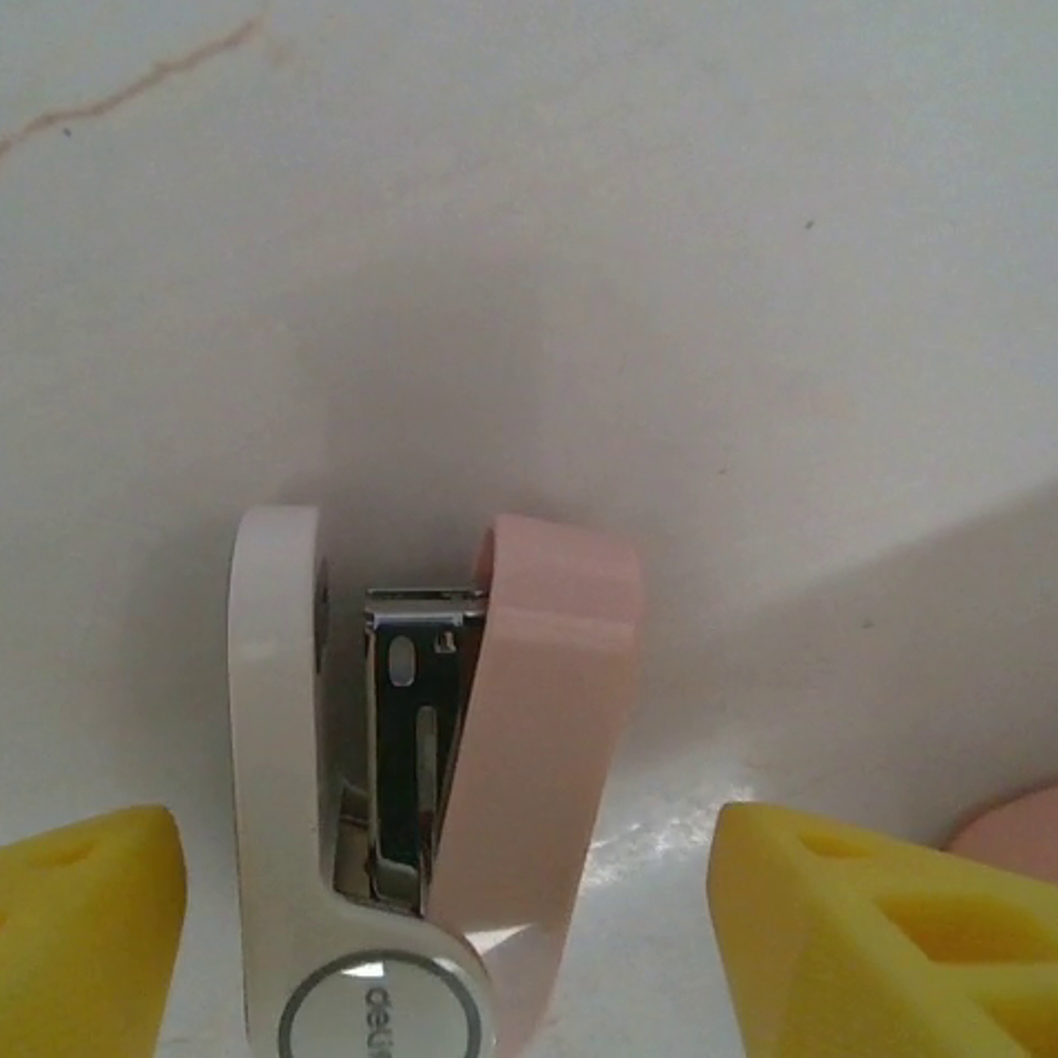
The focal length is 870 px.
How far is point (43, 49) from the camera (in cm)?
9.6
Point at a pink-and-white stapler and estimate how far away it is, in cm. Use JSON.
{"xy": [547, 704], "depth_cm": 8.5}
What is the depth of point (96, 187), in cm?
9.9
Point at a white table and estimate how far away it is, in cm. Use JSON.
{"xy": [720, 262], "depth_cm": 10.2}
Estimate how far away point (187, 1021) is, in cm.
11.9
